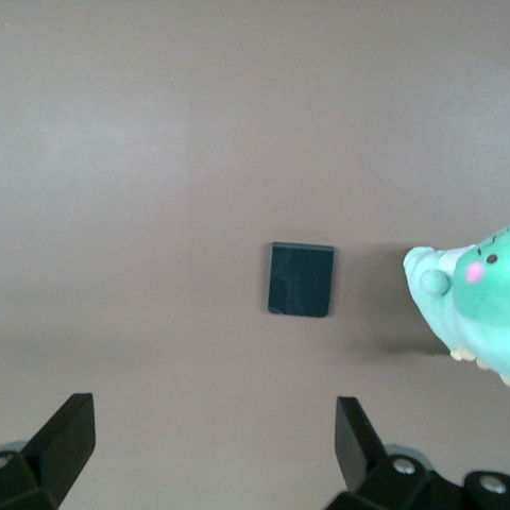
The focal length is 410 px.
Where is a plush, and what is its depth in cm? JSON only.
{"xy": [496, 298], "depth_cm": 30.9}
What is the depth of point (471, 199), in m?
0.458
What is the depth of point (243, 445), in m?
0.526
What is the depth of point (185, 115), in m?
0.476
